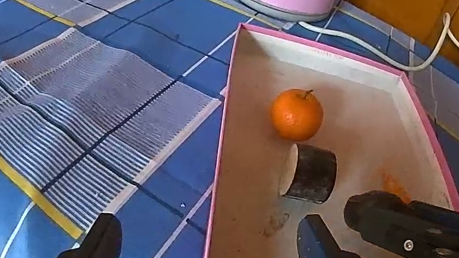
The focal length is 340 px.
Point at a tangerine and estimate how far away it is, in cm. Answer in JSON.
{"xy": [296, 115], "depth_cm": 23.0}
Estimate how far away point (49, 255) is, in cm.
16.3
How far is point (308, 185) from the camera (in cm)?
19.2
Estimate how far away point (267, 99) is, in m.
0.279
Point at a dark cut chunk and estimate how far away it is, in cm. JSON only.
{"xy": [312, 174], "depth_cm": 19.2}
